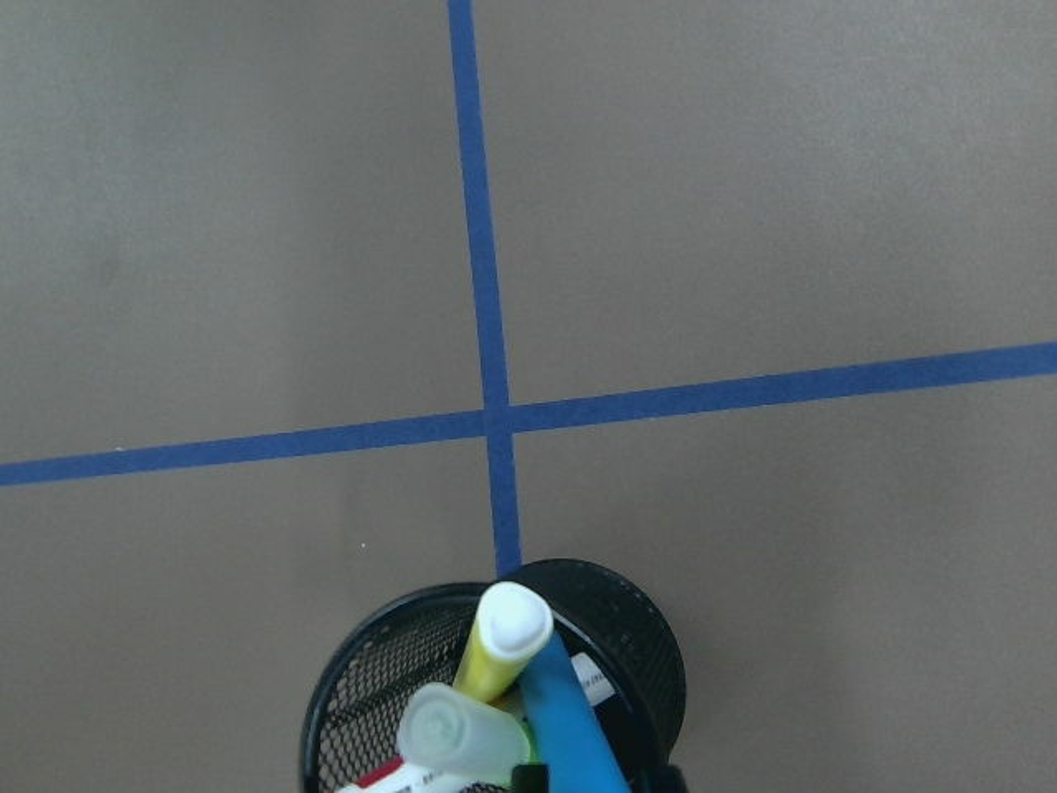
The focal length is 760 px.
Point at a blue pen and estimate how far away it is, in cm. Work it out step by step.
Pixel: (570, 739)
Edges: (535, 738), (592, 711)
Span in the image = √((592 - 535)² + (738 - 711)²) = 63 px
Physical span ≈ 1.3 cm
Depth = focal length · physical span / span in the image = 760 · 1.3 / 63 = 15.7 cm
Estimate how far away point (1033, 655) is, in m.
0.229
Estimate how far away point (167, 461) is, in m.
0.320
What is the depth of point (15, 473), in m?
0.342
